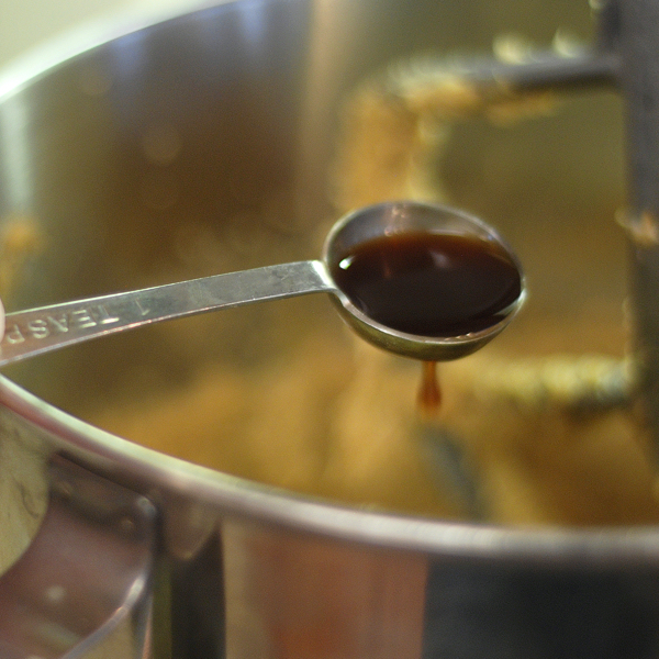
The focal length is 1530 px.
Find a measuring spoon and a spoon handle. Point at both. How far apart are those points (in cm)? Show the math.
Measuring spoon: pixel (365, 276), depth: about 26.5 cm
Spoon handle: pixel (148, 306), depth: about 21.9 cm
Difference across the image: about 3.6 cm
Depth difference = 26.5 - 21.9 = 4.6 cm
Distance = sqrt(difference across the image^2 + depth difference^2) = sqrt(3.6^2 + 4.6^2) = 5.8 cm
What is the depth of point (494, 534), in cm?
17.7
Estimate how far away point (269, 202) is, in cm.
34.7
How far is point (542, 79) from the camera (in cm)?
27.1
